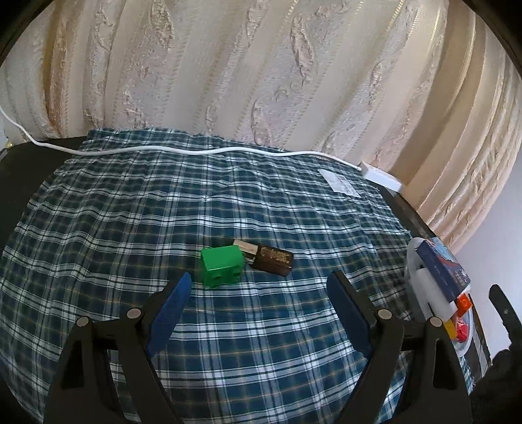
the green brick camera depth - 0.15 m
the green brick measured width - 0.03 m
the plaid cloth at (x=261, y=349) depth value - 0.13 m
